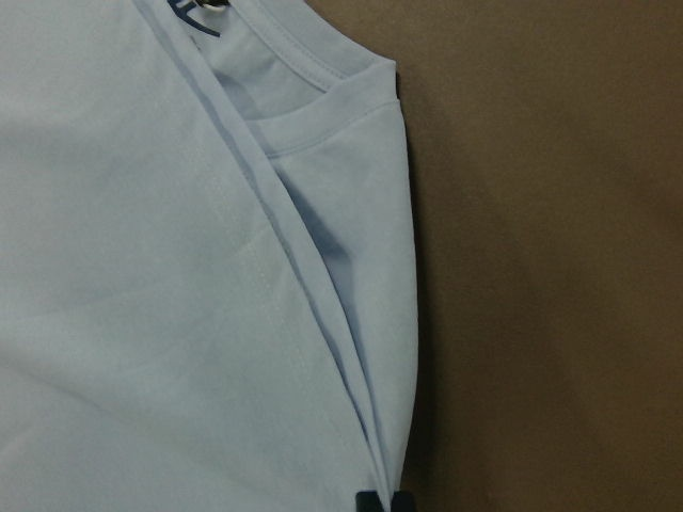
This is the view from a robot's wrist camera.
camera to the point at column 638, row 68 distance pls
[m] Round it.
About 0.18 meters.
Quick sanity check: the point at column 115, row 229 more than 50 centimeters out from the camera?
No.
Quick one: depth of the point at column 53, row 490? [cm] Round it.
23 centimeters or so.
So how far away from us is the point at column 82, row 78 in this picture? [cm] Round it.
25 centimeters.
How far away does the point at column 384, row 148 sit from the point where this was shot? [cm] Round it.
20 centimeters from the camera.
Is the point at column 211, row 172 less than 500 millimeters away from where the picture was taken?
Yes.
